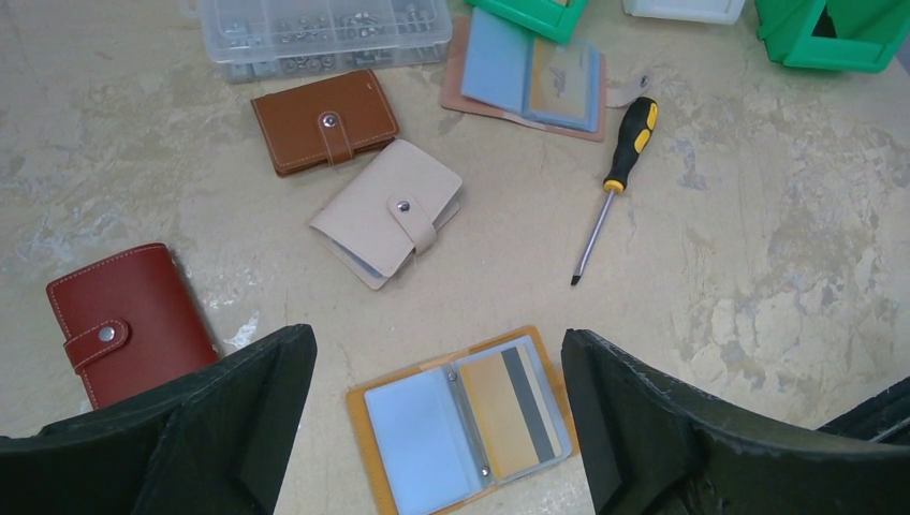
Q1. Could you tell me how far to the left or right the whole card holder at pixel (463, 421) is from the fingers?
A1. 0.9 centimeters right

Q2. Would you say the screwdriver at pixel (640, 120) is left or right of the gripper?
1. right
2. left
A2. 1

Q3. How far must the end effector move forward until its tips are level with the screwdriver?
1. 61.8 centimeters
2. 29.7 centimeters
A3. 2

Q4. How far does the TCP still need to travel forward to reach the level of the whole card holder at pixel (463, 421)?
1. 5.8 centimeters
2. 9.2 centimeters
3. 3.6 centimeters
4. 14.7 centimeters
A4. 1

